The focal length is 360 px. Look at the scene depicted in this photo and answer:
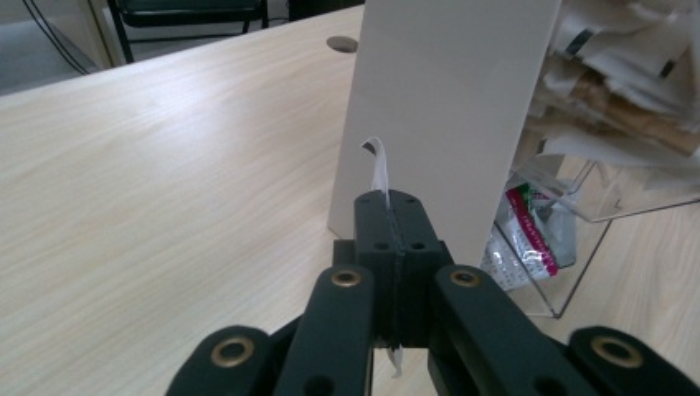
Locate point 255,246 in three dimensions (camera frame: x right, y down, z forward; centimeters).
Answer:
(-6.9, 3.6, 26.3)

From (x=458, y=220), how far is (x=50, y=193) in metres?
0.285

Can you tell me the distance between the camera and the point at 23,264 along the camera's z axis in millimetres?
223

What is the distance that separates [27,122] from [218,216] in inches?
7.49

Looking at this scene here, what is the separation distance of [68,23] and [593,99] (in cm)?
173.1

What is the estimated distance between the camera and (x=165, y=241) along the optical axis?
252 millimetres

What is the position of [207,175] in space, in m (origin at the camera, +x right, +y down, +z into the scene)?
(-0.118, -0.018, 0.298)

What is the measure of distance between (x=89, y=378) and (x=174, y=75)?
298 mm

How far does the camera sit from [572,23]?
0.394 feet

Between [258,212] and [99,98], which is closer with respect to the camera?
[258,212]

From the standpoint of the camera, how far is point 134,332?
8.29 inches

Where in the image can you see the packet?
[380, 169]

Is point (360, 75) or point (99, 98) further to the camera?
point (99, 98)

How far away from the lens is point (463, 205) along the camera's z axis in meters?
0.178

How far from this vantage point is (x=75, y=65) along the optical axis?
1329mm

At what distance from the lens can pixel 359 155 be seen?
0.713 ft

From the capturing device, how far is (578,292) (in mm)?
291

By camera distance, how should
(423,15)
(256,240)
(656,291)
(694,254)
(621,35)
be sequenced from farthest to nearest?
(694,254)
(656,291)
(256,240)
(423,15)
(621,35)
